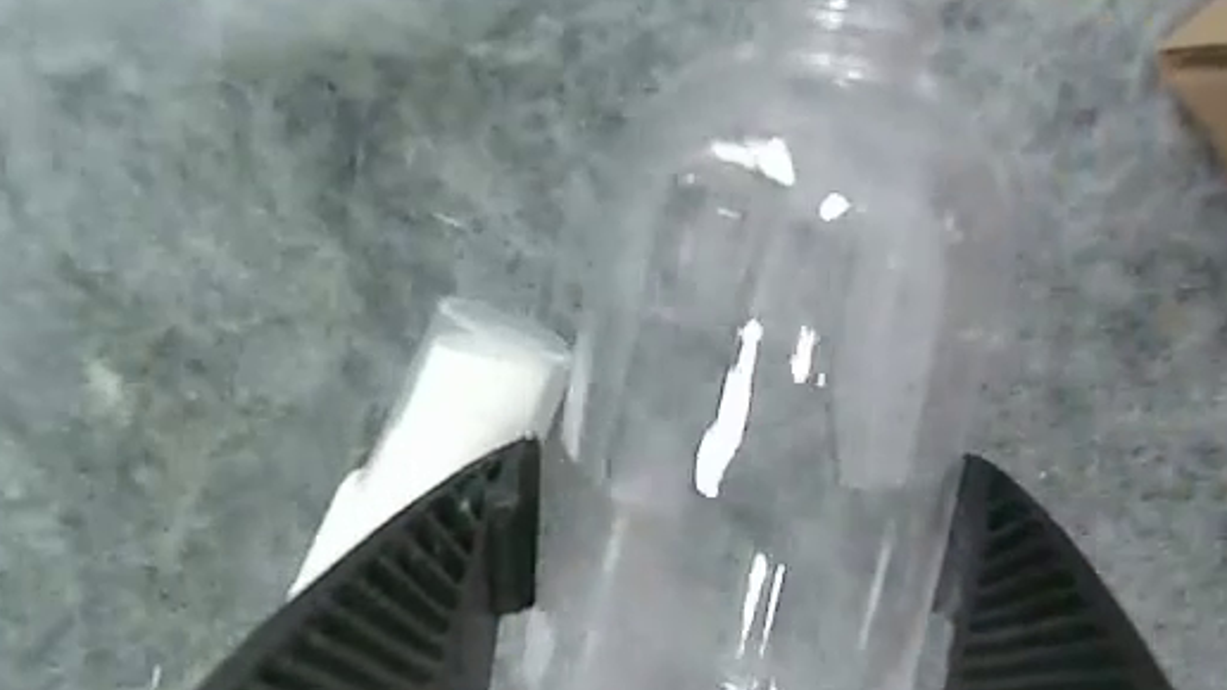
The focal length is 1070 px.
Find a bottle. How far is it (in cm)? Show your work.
Pixel: (800, 270)
Opposite edges: (577, 359), (963, 432)
Span in the image = sqrt((963 - 577)^2 + (432 - 359)^2) = 393 px
Physical span: about 4.7 cm
Distance from the camera = focal length * physical span / span in the image = 1070 * 4.7 / 393 = 12.8 cm
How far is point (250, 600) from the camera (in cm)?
14.5
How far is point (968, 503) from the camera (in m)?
0.120
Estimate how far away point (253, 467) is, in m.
0.141
